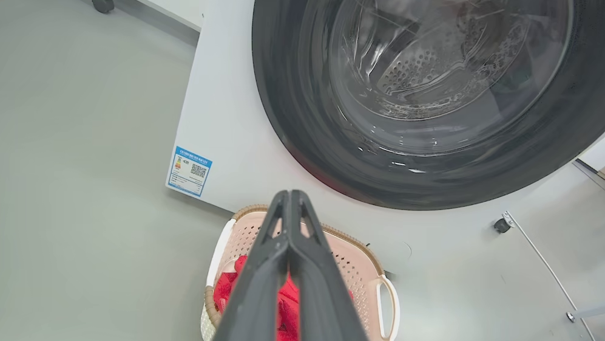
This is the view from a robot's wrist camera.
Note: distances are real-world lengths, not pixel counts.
* **the spot at x=533, y=34 ↔ the spot at x=106, y=15 distance:** 123.7 centimetres
* **the spot at x=27, y=79 ↔ the spot at x=178, y=5 distance:** 59.9 centimetres
* **the spot at x=411, y=95 ↔ the spot at x=136, y=90 distance:** 73.3 centimetres
* **the spot at x=533, y=34 depth (from camera):** 39.1 centimetres
* **the spot at x=136, y=90 z distance from camera:** 82.0 centimetres
